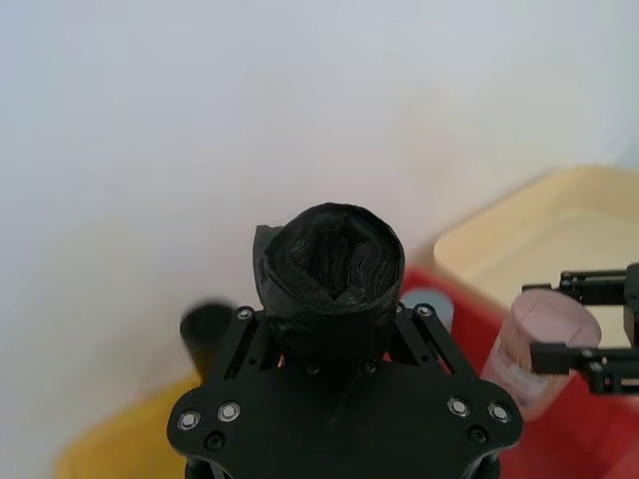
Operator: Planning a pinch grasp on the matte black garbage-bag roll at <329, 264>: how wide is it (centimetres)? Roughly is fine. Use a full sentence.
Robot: From the image, the width of the matte black garbage-bag roll at <329, 264> is estimated at 5 cm.
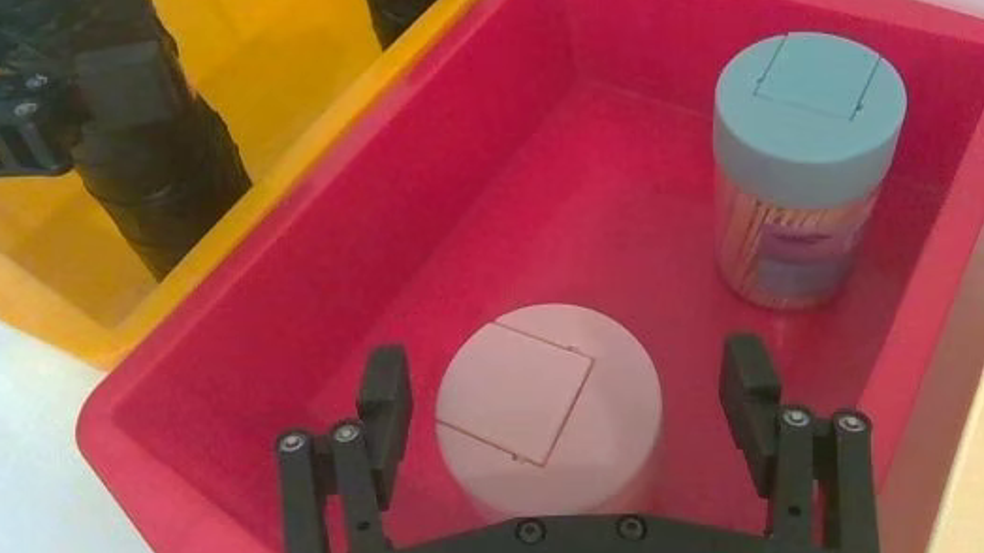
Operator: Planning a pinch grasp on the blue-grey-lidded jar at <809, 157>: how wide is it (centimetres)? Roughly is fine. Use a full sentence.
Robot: From the image, the width of the blue-grey-lidded jar at <809, 157> is estimated at 5 cm.
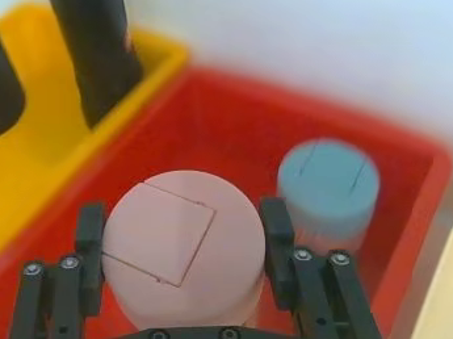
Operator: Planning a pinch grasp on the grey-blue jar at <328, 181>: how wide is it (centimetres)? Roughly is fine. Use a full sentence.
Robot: From the image, the width of the grey-blue jar at <328, 181> is estimated at 5 cm.
